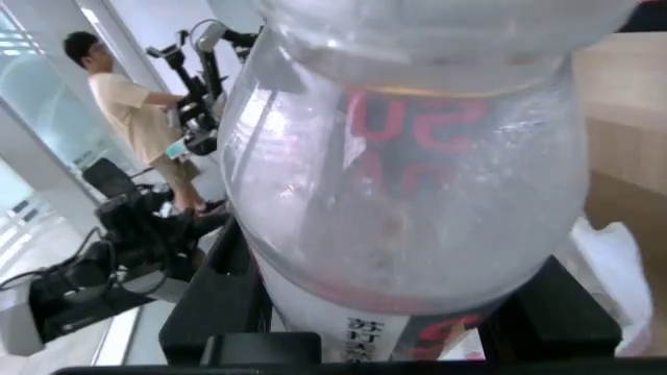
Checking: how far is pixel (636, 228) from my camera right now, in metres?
0.550 metres or so.
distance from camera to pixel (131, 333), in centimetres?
Estimated at 184.5 centimetres.
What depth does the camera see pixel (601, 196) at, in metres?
Its depth is about 0.618 metres.
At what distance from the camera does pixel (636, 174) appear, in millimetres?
Its depth is about 610 millimetres.
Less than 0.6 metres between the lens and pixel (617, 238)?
Yes.
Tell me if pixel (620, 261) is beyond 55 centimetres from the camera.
No.
